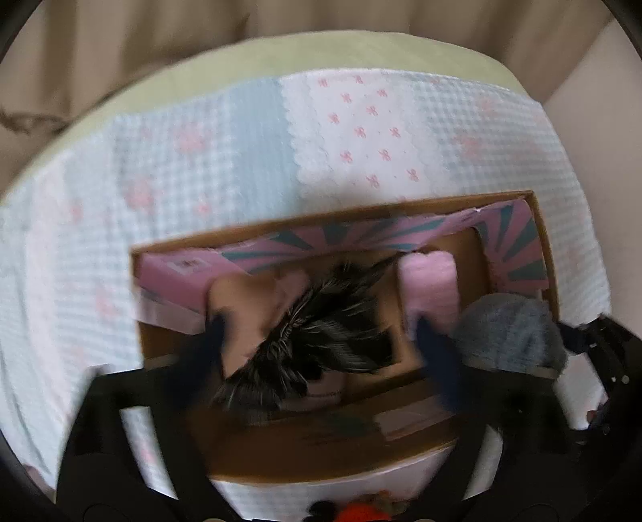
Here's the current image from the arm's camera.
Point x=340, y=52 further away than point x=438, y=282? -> yes
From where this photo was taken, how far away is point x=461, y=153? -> Point x=461, y=153 sits about 26.8 cm away.
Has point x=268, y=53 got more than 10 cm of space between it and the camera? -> yes
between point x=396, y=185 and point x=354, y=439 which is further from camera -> I'd go with point x=396, y=185.
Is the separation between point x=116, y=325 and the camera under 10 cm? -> no
